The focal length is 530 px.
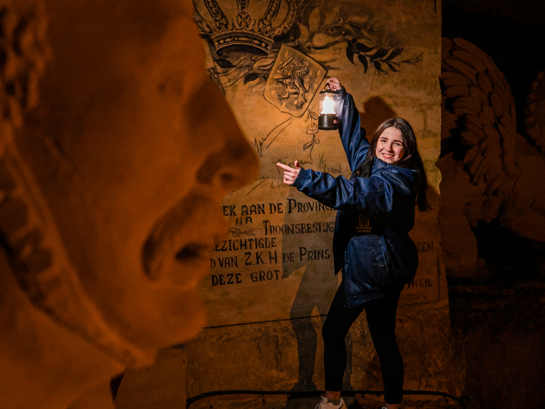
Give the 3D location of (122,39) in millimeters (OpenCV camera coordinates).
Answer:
(-191, -209, 651)

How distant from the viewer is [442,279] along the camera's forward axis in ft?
11.6

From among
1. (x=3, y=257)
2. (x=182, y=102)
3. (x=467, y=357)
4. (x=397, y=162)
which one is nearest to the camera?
(x=3, y=257)

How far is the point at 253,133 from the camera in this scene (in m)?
3.02

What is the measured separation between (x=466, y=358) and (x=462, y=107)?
2011mm

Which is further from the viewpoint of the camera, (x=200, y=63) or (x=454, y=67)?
(x=454, y=67)

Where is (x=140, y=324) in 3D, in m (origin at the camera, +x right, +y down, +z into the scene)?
(-0.17, 0.16, 0.70)

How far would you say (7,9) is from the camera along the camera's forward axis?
1.95ft

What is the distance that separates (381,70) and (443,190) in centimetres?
160

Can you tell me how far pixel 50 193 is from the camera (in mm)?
627

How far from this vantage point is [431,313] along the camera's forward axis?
3.48m

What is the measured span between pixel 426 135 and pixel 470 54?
162 centimetres

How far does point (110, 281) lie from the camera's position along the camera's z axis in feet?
2.18

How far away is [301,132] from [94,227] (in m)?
2.54

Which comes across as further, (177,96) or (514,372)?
(514,372)

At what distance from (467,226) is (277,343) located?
7.49 feet

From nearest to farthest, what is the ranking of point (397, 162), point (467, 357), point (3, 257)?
point (3, 257) → point (397, 162) → point (467, 357)

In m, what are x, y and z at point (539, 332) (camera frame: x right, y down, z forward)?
(2.19, 1.05, 4.66)

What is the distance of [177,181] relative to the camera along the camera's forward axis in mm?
712

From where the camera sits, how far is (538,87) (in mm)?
5174

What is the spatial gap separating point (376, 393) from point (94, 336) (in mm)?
2945

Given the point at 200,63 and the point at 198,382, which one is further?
the point at 198,382

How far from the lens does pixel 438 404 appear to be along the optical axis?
344cm
